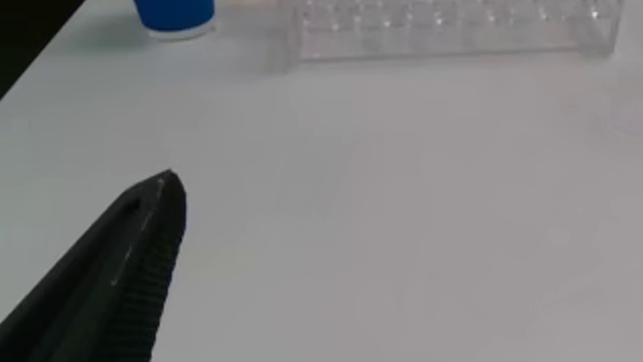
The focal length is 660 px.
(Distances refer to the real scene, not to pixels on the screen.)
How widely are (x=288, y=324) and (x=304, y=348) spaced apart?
0.054 ft

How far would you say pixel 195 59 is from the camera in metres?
0.501

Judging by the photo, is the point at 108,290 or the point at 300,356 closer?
the point at 108,290

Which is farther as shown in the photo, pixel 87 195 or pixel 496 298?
pixel 87 195

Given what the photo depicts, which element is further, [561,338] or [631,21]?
[631,21]

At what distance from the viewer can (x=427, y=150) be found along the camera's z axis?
381 millimetres

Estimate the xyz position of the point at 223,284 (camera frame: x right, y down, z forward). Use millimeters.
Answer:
(-46, 49, 310)

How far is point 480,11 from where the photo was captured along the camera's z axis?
45.3cm

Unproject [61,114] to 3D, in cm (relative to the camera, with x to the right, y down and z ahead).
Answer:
(-17.2, -4.4, 45.3)

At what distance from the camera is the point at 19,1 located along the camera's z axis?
8.857 feet

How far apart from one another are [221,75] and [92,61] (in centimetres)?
11.1

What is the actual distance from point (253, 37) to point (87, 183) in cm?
19.7

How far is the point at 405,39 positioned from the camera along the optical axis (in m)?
0.470

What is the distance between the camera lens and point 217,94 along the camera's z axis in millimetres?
458

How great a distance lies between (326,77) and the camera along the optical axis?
1.510 ft

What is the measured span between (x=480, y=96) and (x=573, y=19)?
0.325ft

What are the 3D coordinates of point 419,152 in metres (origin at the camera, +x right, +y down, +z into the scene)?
(0.058, -0.016, 0.380)

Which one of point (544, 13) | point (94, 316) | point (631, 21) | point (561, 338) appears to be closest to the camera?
point (94, 316)

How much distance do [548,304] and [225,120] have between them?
0.239 m

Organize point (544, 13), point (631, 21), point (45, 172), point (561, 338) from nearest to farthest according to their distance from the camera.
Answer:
point (561, 338) < point (45, 172) < point (544, 13) < point (631, 21)

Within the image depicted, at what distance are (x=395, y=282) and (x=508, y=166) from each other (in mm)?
109

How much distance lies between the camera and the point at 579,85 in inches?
16.65

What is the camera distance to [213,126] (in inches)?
16.70
